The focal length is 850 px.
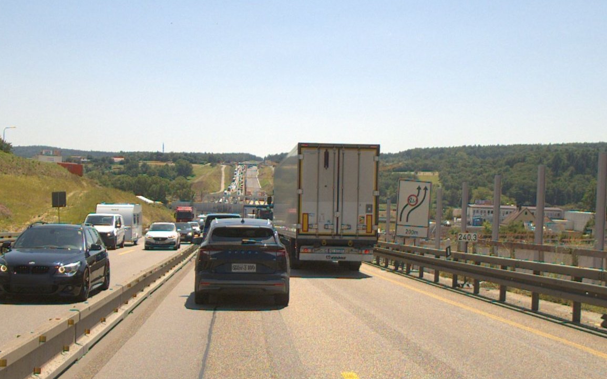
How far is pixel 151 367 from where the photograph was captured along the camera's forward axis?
8.89 m

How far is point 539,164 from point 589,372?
22.0 m

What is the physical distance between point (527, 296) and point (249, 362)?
1184cm

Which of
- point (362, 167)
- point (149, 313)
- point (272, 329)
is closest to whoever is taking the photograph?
point (272, 329)

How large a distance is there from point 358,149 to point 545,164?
7.88m

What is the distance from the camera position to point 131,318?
13.3 m

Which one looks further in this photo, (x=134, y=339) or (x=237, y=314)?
(x=237, y=314)

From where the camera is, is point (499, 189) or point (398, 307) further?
point (499, 189)

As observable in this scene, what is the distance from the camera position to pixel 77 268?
53.9 feet

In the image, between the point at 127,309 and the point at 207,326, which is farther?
the point at 127,309

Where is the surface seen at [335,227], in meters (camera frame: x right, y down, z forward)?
(0.98, 1.14, 26.60)

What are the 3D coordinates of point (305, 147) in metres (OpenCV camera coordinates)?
(0.05, -1.23, 26.60)

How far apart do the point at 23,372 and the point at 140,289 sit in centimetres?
983

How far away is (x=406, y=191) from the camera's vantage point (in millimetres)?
31007

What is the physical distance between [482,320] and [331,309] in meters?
2.73

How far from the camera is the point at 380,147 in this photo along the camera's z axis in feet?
88.0

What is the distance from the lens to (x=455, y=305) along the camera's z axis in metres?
17.0

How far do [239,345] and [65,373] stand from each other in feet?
8.93

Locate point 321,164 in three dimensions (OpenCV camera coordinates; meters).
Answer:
(0.55, -0.73, 26.61)

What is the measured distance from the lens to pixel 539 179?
100.0 feet

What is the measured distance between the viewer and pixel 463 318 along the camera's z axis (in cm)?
1473

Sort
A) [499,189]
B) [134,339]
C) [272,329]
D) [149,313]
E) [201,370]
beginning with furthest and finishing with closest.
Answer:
[499,189] → [149,313] → [272,329] → [134,339] → [201,370]

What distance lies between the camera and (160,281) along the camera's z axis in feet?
66.1
